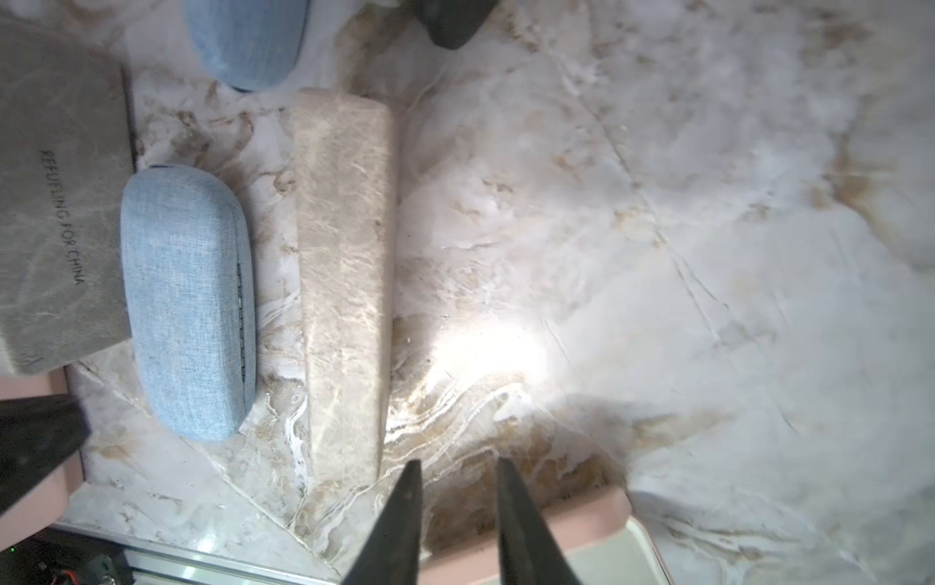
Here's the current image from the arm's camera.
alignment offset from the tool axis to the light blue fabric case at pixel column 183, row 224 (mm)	138 left, then 43 up
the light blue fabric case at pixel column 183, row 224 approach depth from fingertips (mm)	94
